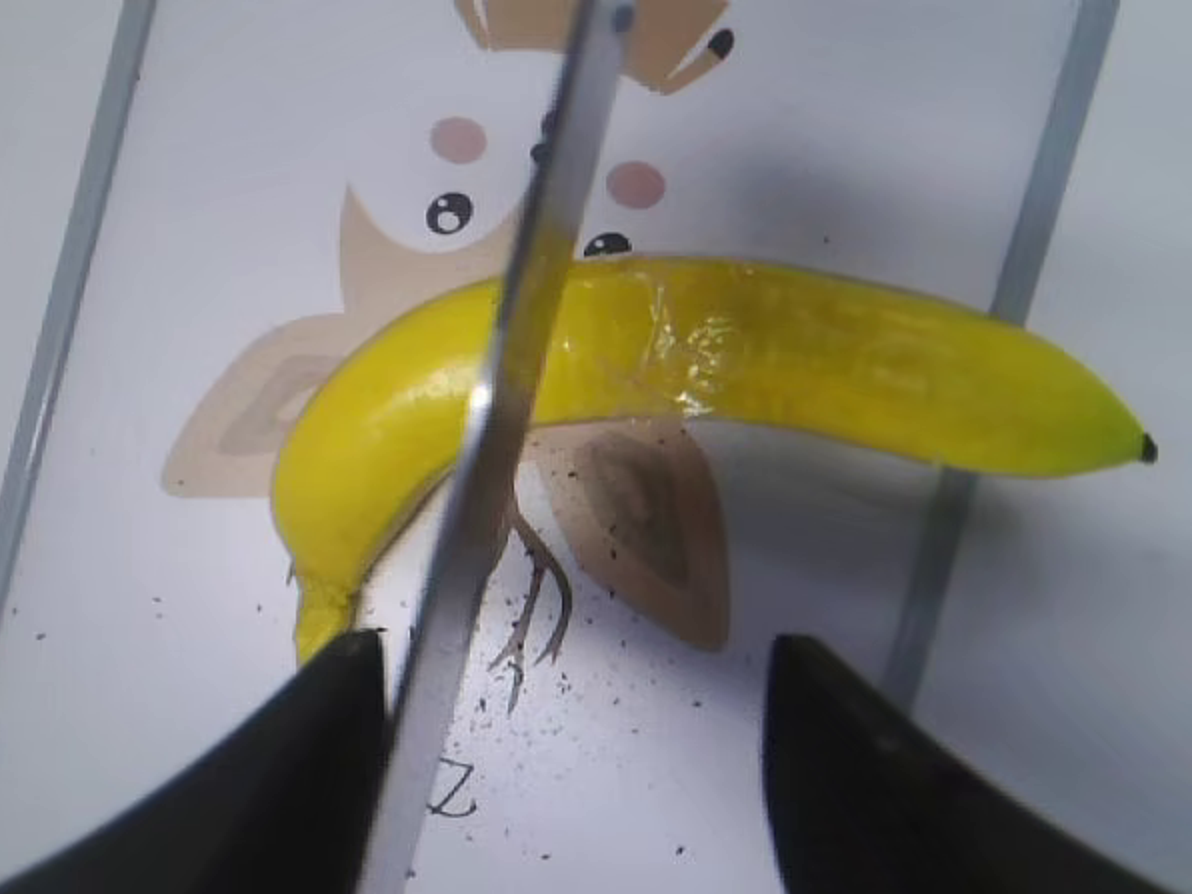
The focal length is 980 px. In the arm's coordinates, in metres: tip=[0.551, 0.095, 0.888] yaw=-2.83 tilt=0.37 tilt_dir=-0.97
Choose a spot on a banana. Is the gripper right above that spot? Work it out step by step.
Banana: pixel (919, 379)
Going straight down, the gripper lands at: (621, 589)
Offset right in the picture ≈ 0.059 m
Offset up in the picture ≈ 0.046 m
Picture right, in the arm's axes = (cos(yaw), sin(yaw)) = (cos(-2.83), sin(-2.83)) = (-0.952, -0.307)
Picture up, in the arm's axes = (-sin(yaw), cos(yaw)) = (0.307, -0.952)
Move = offset right * picture right + offset up * picture up = 0.059 * (-0.952, -0.307) + 0.046 * (0.307, -0.952) = (-0.042, -0.062) m
New position = tip + move = (0.551, 0.095) + (-0.042, -0.062) = (0.509, 0.033) m
Distance to move = sqrt((-0.042)^2 + (-0.062)^2) = 0.075 m
Lined up (within 0.02 m)? 0.075 >= 0.02, so no
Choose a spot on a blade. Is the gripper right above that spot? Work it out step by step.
Blade: pixel (505, 389)
Going straight down, the gripper lands at: (621, 589)
Offset right in the picture ≈ -0.023 m
Offset up in the picture ≈ 0.044 m
Picture right, in the arm's axes = (cos(yaw), sin(yaw)) = (cos(-2.83), sin(-2.83)) = (-0.952, -0.307)
Picture up, in the arm's axes = (-sin(yaw), cos(yaw)) = (0.307, -0.952)
Move = offset right * picture right + offset up * picture up = -0.023 * (-0.952, -0.307) + 0.044 * (0.307, -0.952) = (0.035, -0.035) m
New position = tip + move = (0.551, 0.095) + (0.035, -0.035) = (0.586, 0.060) m
Distance to move = sqrt(0.035^2 + (-0.035)^2) = 0.049 m
Lined up (within 0.02 m)? 0.049 >= 0.02, so no
